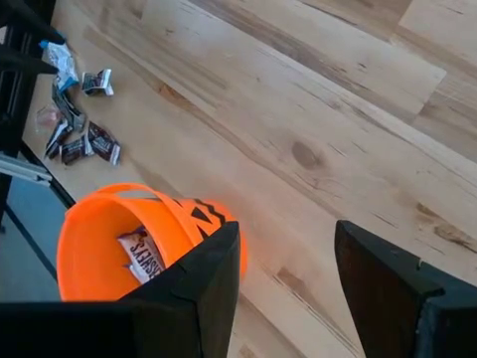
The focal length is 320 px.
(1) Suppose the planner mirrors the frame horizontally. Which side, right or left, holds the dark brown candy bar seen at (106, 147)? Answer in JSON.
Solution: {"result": "right"}
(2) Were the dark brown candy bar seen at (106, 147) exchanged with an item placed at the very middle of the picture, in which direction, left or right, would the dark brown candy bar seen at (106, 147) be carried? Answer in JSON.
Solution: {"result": "right"}
